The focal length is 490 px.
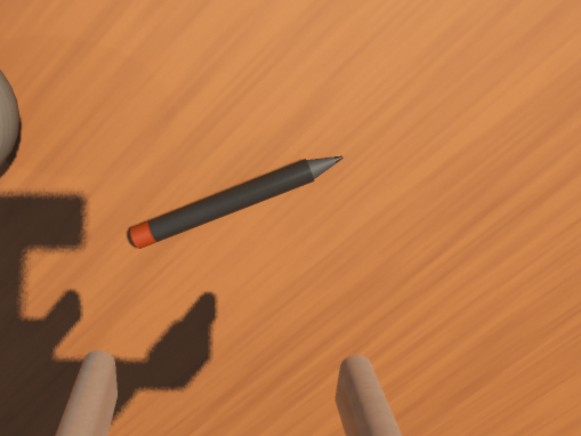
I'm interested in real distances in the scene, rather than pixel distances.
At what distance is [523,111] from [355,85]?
0.250 feet

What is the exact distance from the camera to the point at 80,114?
0.201 meters

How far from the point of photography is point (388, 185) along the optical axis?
0.235 metres

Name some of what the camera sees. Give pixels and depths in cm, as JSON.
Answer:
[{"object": "marker", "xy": [230, 201], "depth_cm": 21.5}]

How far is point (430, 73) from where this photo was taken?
218 mm

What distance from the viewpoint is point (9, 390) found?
0.817 ft

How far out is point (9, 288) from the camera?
226 mm

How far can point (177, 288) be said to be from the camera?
0.787 ft

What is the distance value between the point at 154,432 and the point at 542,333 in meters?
0.220

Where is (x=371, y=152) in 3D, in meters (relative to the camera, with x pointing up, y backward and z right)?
(0.030, -0.228, 0.036)

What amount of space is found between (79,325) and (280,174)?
13.1 cm

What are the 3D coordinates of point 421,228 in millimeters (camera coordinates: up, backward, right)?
(-5, -247, 62)

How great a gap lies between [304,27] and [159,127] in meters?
0.074

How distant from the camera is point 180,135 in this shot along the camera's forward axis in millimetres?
211

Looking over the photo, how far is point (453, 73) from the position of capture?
0.220 meters
